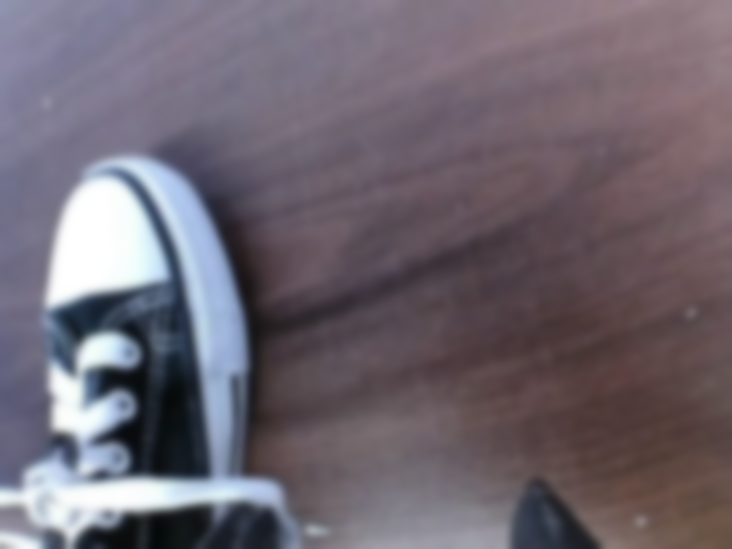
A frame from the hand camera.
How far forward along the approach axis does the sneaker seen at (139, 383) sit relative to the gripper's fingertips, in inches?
approx. 2.4 inches

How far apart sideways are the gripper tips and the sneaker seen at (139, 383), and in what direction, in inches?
3.1 inches to the left

